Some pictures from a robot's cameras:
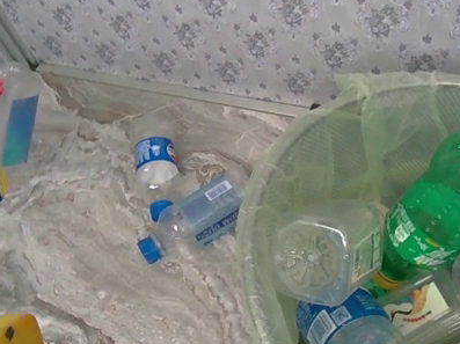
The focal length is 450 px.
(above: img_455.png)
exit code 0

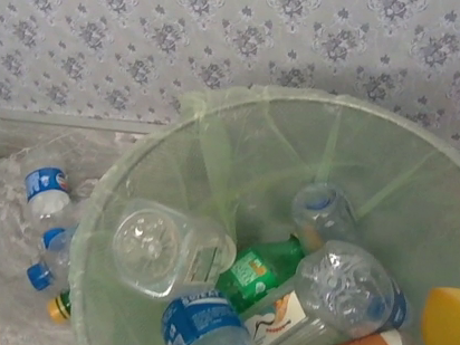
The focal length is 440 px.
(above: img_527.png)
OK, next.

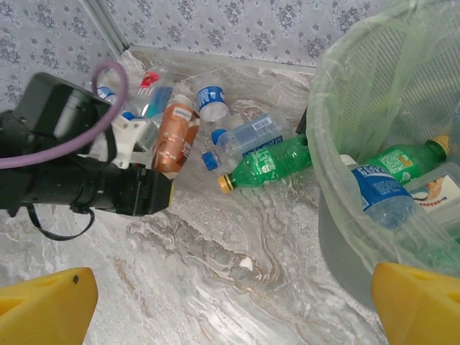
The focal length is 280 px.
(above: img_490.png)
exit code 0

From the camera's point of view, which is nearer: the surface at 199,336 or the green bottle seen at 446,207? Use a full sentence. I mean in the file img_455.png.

The surface at 199,336 and the green bottle seen at 446,207 differ in depth, and the closer of them is the green bottle seen at 446,207.

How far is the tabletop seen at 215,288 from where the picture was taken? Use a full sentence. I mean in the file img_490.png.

The tabletop seen at 215,288 is at a depth of 42.3 centimeters.

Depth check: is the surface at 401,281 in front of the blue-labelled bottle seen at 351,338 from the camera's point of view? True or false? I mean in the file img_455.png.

False

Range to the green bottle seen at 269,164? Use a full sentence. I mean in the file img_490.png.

Along the camera's viewing axis, the green bottle seen at 269,164 is 44.0 centimeters out.

